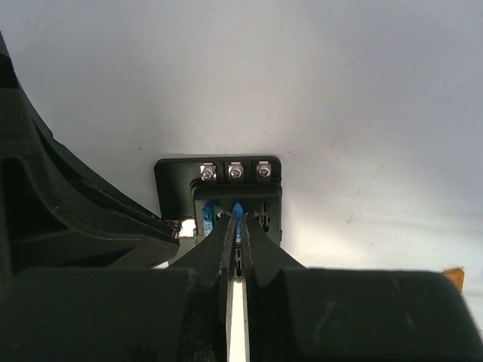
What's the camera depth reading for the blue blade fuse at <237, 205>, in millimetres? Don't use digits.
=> one hundred fifty-nine millimetres
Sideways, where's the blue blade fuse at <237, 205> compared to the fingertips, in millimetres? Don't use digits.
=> right by two millimetres
